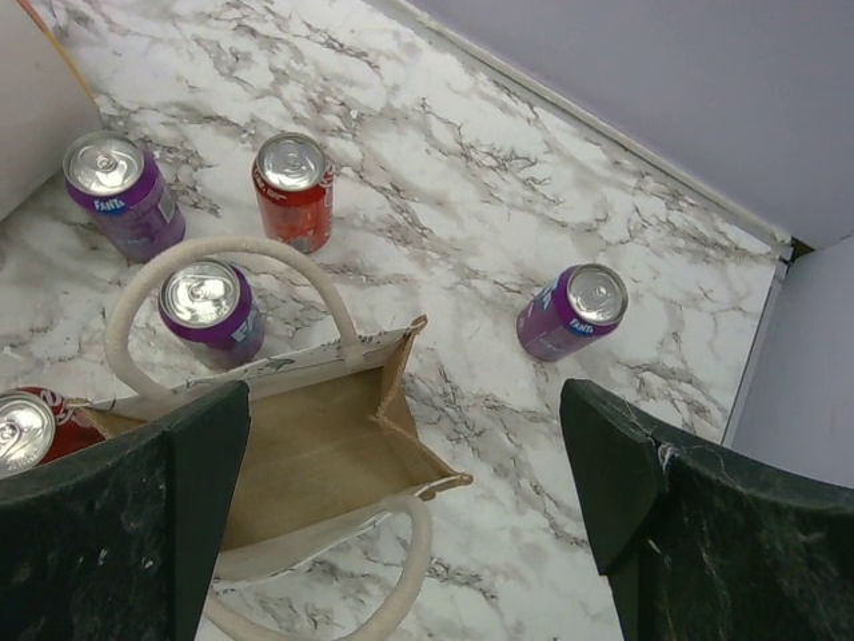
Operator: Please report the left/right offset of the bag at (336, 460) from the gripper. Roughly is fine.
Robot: left 7 centimetres
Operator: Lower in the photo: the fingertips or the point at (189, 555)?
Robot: the point at (189, 555)
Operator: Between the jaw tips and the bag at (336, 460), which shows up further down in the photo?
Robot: the bag at (336, 460)
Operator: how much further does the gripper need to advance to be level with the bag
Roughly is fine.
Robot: 12 centimetres
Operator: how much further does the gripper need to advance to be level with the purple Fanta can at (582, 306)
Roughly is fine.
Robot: 20 centimetres
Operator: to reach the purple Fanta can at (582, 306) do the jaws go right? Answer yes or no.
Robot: yes
